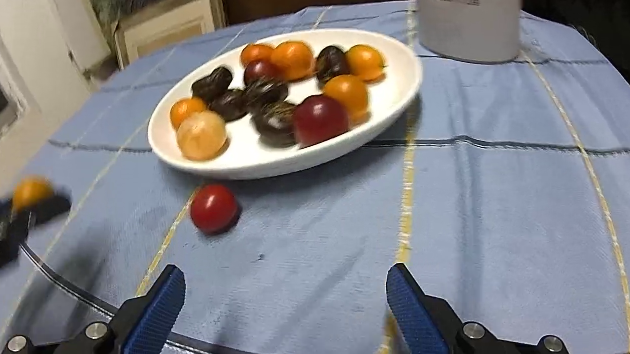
Prompt: Let's figure out how wide the tomato at (214, 208) is. Give it in inches.
Response: 1.3

Prompt: Give the depth of the tomato at (214, 208) relative to the camera. Give it in inches.
Response: 7.4

